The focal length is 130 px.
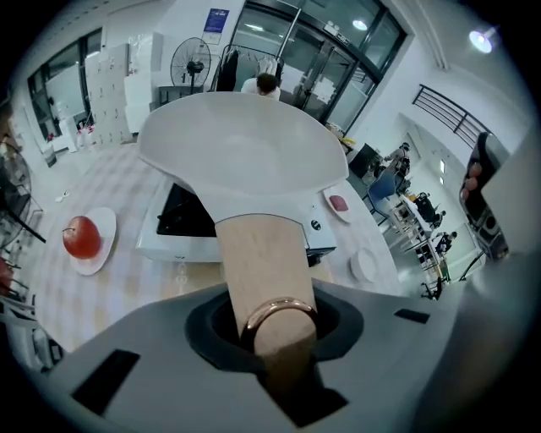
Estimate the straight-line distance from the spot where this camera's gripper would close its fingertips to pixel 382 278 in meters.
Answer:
0.477

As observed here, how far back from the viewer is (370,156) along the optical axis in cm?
287.6

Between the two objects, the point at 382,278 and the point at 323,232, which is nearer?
the point at 323,232

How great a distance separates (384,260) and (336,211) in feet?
0.951

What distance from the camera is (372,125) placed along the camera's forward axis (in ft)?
9.454

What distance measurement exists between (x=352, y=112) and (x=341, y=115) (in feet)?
1.362

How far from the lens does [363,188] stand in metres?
3.039

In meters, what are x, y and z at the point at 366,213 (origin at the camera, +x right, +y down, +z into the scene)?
(0.459, -0.010, 0.536)

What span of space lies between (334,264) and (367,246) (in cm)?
20.7

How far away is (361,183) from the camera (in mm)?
3140

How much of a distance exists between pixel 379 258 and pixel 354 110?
180.84 inches

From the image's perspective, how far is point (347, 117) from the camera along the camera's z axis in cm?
297.5

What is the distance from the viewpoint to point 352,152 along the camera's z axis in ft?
11.262

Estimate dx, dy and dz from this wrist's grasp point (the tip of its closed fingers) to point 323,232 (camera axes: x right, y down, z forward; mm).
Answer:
(92, -21, 125)

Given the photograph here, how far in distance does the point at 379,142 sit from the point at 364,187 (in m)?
2.314

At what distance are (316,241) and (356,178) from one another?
12.938 feet

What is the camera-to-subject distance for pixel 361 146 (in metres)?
3.544

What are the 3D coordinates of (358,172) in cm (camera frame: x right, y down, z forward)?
(260.7, -129.5, 327.8)

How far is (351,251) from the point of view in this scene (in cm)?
36.0

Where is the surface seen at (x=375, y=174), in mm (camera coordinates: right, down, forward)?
(3140, -1232, 3130)

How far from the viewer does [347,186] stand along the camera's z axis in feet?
2.069
